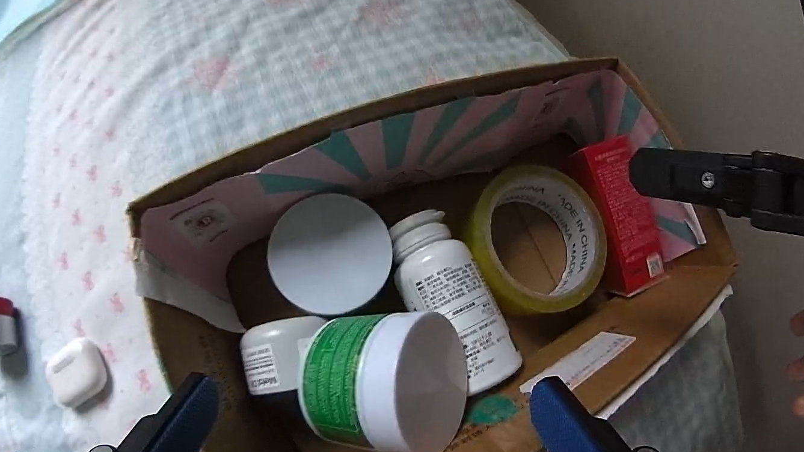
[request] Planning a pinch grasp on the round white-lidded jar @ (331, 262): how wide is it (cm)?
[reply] 6.8 centimetres
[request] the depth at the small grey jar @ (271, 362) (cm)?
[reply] 17.3 centimetres
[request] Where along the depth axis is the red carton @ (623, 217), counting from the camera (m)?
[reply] 0.213 metres
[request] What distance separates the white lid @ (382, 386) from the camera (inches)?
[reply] 5.5 inches
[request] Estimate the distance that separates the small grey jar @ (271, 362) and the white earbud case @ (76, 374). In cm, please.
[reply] 17.6 centimetres
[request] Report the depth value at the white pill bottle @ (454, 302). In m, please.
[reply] 0.195 metres
